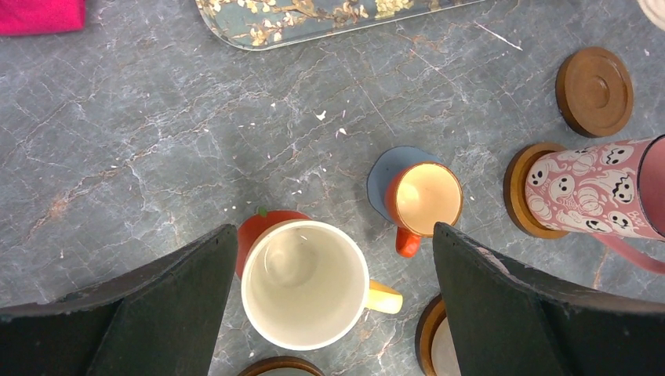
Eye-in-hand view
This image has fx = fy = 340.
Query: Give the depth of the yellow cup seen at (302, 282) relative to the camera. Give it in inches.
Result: In this image, the depth of the yellow cup seen at (302, 282) is roughly 11.9 in.
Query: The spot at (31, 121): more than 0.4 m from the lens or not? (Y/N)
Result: N.
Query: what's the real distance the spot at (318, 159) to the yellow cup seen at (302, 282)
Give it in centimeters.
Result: The yellow cup seen at (302, 282) lies at a distance from the spot at (318, 159) of about 11.5 cm.
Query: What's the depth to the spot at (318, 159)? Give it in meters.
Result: From the lens, the spot at (318, 159) is about 0.324 m away.
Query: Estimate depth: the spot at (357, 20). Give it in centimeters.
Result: Looking through the camera, the spot at (357, 20) is about 33.4 cm away.
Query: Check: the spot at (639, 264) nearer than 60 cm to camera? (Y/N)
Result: Y.
